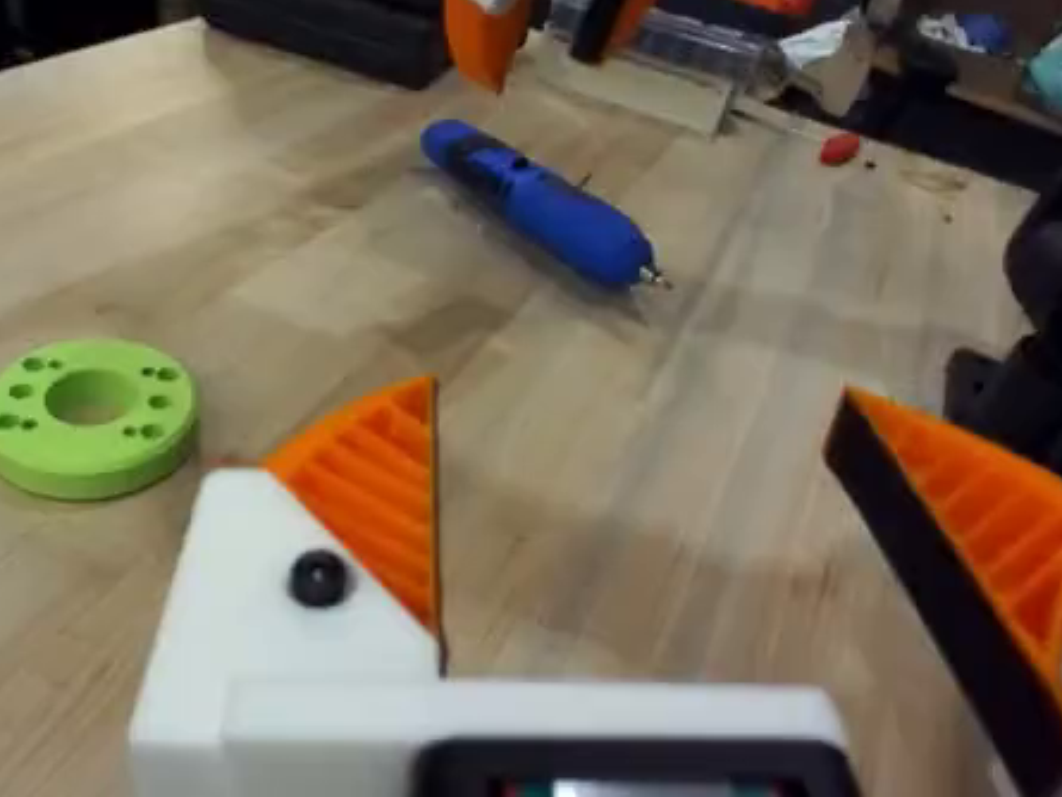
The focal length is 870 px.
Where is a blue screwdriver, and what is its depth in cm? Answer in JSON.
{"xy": [573, 225], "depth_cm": 54.5}
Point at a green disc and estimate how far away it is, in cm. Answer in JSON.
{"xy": [87, 406], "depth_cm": 39.1}
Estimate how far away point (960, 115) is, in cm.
153.8
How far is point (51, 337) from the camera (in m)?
0.43
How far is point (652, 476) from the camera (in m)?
0.42
